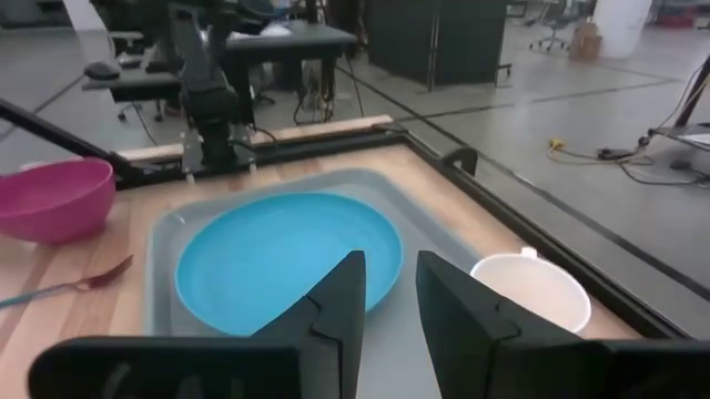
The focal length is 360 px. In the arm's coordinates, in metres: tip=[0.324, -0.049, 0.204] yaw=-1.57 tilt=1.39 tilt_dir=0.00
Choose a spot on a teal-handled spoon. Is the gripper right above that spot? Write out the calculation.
Teal-handled spoon: pixel (94, 282)
Spot straight below the gripper: below the picture
Gap right in the picture ~ -0.311 m
Gap up in the picture ~ 0.223 m
Picture right, in the arm's axes = (cos(yaw), sin(yaw)) = (cos(-1.57), sin(-1.57)) = (0.001, -1.000)
Picture up, in the arm's axes = (-sin(yaw), cos(yaw)) = (1.000, 0.001)
Move = gap right * picture right + gap up * picture up = -0.311 * (0.001, -1.000) + 0.223 * (1.000, 0.001) = (0.223, 0.311) m
Goal = tip + move = (0.324, -0.049) + (0.223, 0.311) = (0.547, 0.262) m
Length of the move = sqrt(0.223**2 + 0.311**2) = 0.383 m
Lined up (within 0.02 m)? 0.383 >= 0.02, so no
